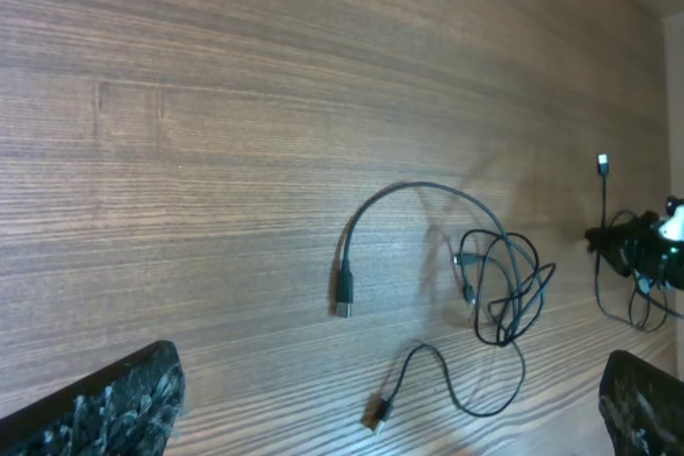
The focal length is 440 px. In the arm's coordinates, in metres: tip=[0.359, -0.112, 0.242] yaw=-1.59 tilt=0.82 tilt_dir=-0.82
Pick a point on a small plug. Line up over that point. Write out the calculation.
Small plug: pixel (384, 413)
Where the gripper would land: (163, 284)
Error right in the picture ≈ 0.191 m
Error up in the picture ≈ -0.127 m
Picture right, in the arm's axes = (cos(yaw), sin(yaw)) = (cos(-1.59), sin(-1.59)) = (-0.019, -1.000)
Picture up, in the arm's axes = (-sin(yaw), cos(yaw)) = (1.000, -0.019)
Move = error right × picture right + error up × picture up = 0.191 × (-0.019, -1.000) + (-0.127) × (1.000, -0.019) = (-0.131, -0.189) m
Target = tip + move = (0.359, -0.112) + (-0.131, -0.189) = (0.228, -0.301) m
Length of the move = √((-0.131)² + (-0.189)²) = 0.230 m
Lined up before moving (within 0.02 m)? 0.230 ≥ 0.02, so no
